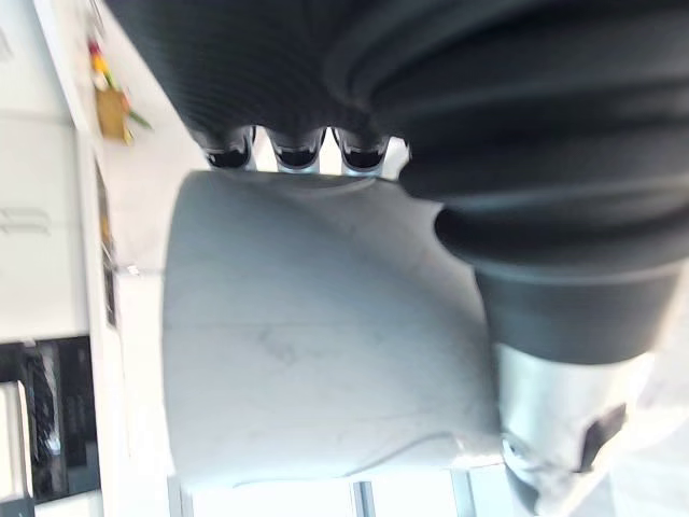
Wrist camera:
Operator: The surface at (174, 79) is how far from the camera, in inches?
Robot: about 2.8 inches
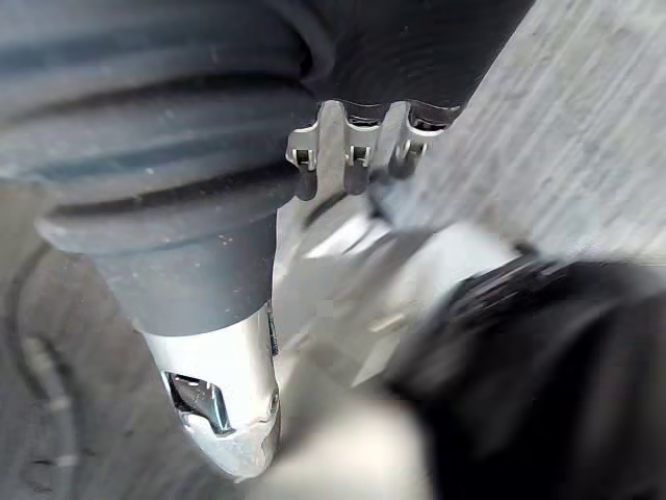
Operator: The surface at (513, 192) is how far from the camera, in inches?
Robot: about 22.3 inches
